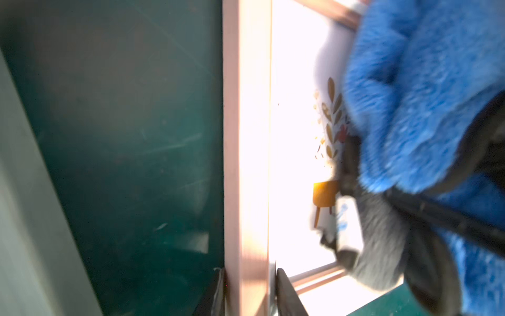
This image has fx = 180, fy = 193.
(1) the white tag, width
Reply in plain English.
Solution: For the white tag, the width is 1.2 centimetres.
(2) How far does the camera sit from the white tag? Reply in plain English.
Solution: From where the picture was taken, the white tag is about 9.2 centimetres away.
